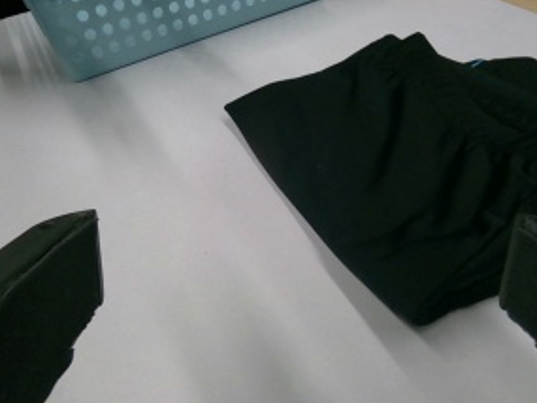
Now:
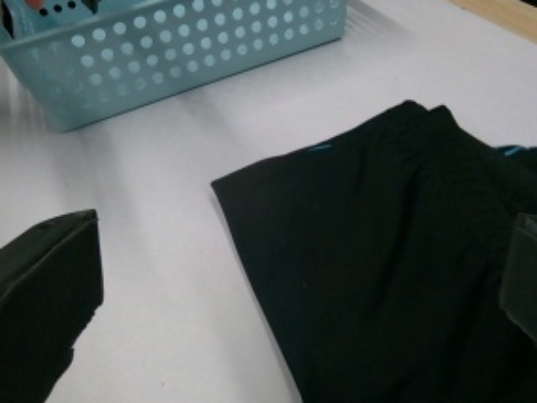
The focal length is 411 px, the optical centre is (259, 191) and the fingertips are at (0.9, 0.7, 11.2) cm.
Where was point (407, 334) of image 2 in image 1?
[406, 192]
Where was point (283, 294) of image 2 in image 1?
[300, 178]
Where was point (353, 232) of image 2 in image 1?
[353, 130]
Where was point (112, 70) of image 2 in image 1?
[122, 21]
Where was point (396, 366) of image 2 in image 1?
[399, 212]
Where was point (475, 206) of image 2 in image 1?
[451, 102]
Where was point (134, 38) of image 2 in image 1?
out of view
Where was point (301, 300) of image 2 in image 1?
[315, 180]
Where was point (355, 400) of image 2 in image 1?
[369, 235]
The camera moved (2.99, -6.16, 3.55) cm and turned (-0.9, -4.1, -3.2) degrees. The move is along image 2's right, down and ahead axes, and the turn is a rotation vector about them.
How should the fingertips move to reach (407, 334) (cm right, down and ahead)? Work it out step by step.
Match in image 1: (406, 192)
Lens distortion: small
With the camera's turn undone = (406, 192) rotated by (0.9, 4.1, 3.2) degrees = (440, 195)
Shift in y = 195 - 334 = -139 px
Pixels from centre = 195 - 191 = 4 px
Depth = (focal length · move down - pixels from centre · move ahead) / shift = (411 · (-6.16) - 4 · 3.55) / (-139) = (-2531.76 - 14.2) / (-139) = -2545.96 / (-139) = 18.3 cm
Right of the camera = (x - centre x) · depth / focal length = (407 - 259) · 18.3 / 411 = 6.6 cm
Down from the camera = (y - centre y) · depth / focal length = (334 - 191) · 18.3 / 411 = 6.4 cm
From the fingertips = (right, down, depth) - fingertips = (6.6, 6.4, 18.3) - (0.9, 0.7, 11.2) = (5.7, 5.7, 7.1) cm
Between the fingers? no
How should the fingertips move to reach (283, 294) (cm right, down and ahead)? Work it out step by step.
Match in image 1: (300, 178)
Lens distortion: small
With the camera's turn undone = (300, 178) rotated by (0.9, 4.1, 3.2) degrees = (331, 175)
Shift in y = 175 - 294 = -119 px
Pixels from centre = 175 - 191 = -16 px
Depth = (focal length · move down - pixels from centre · move ahead) / shift = (411 · (-6.16) - (-16) · 3.55) / (-119) = (-2531.76 - (-56.8)) / (-119) = -2474.96 / (-119) = 20.8 cm
Right of the camera = (x - centre x) · depth / focal length = (283 - 259) · 20.8 / 411 = 1.2 cm
Down from the camera = (y - centre y) · depth / focal length = (294 - 191) · 20.8 / 411 = 5.2 cm
From the fingertips = (right, down, depth) - fingertips = (1.2, 5.2, 20.8) - (0.9, 0.7, 11.2) = (0.3, 4.5, 9.6) cm
Between the fingers? no
